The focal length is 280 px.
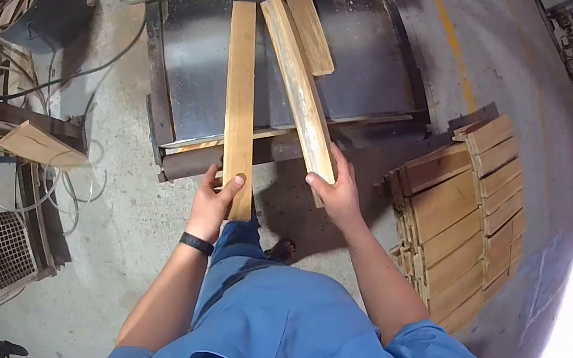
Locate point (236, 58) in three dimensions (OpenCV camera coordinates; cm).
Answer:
(-9.2, -23.7, 49.6)

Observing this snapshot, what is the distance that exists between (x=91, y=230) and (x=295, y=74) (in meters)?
1.404

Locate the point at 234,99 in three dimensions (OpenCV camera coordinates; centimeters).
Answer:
(-9.3, -14.8, 49.0)

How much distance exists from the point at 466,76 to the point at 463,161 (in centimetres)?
98.3

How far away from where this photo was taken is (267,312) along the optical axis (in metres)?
0.304

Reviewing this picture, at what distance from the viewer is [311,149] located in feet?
1.732

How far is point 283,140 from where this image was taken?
61.4cm

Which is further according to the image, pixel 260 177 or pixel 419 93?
pixel 260 177

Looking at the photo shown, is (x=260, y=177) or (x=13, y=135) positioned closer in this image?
(x=13, y=135)

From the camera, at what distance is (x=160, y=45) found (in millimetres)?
519

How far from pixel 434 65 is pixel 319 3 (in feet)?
4.977

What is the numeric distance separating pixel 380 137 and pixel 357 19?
0.327 metres

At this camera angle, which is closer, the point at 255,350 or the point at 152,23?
the point at 255,350

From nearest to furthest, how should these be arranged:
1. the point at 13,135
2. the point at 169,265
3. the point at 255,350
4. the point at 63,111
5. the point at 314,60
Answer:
the point at 255,350, the point at 169,265, the point at 314,60, the point at 13,135, the point at 63,111

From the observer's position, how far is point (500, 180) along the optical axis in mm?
1319

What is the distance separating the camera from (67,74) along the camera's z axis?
3.817 feet

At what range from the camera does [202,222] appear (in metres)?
0.413

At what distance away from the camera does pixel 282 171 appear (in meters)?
1.429

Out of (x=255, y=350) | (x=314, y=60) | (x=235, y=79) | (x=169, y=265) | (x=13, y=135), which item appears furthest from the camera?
(x=13, y=135)

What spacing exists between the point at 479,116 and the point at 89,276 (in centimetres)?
298.8

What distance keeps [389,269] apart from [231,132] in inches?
14.43

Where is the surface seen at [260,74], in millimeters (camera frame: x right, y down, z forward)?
(-54, -235, 588)

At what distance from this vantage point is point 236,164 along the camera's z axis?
0.475 meters
